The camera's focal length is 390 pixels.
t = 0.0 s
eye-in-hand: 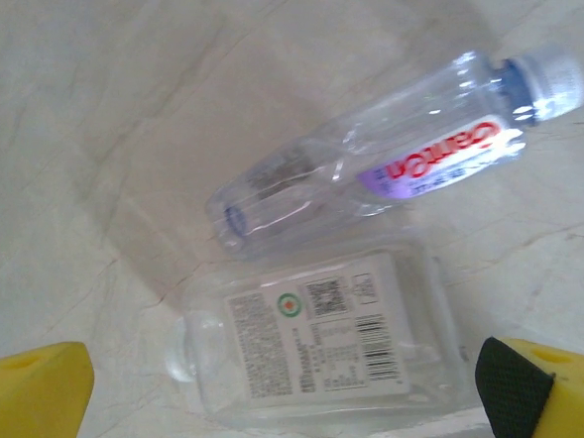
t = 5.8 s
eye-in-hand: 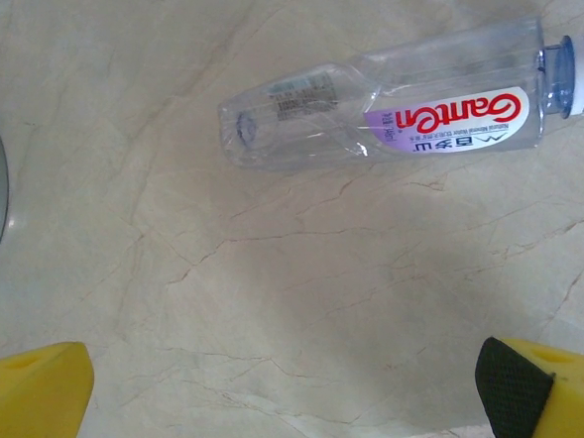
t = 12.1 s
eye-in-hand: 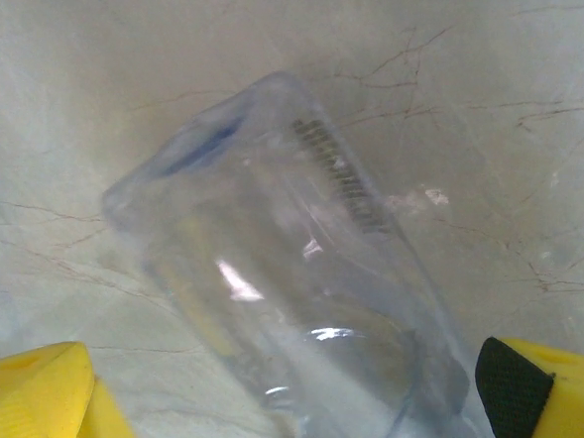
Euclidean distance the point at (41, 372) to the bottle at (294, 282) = 8.3 cm
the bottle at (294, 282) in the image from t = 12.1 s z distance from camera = 14.1 cm
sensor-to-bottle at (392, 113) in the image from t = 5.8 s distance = 17.4 cm
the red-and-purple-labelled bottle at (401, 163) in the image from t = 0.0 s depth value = 17.5 cm
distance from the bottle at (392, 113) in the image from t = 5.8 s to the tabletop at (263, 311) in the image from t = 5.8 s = 15.5 cm
